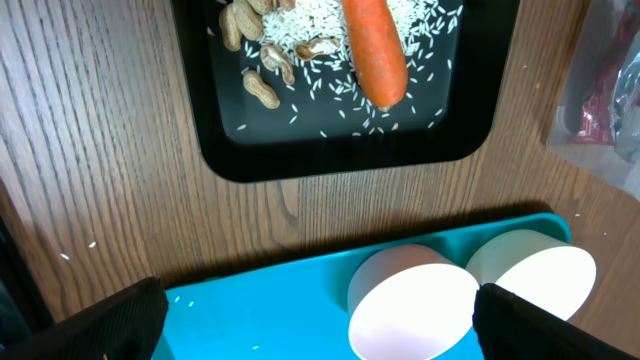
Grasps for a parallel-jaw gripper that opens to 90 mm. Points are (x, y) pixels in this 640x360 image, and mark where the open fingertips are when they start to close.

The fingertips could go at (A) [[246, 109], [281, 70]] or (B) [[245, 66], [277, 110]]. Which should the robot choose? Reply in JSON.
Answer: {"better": "A", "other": "slips"}

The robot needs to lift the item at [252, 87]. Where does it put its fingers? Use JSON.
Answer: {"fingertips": [[244, 108], [280, 69]]}

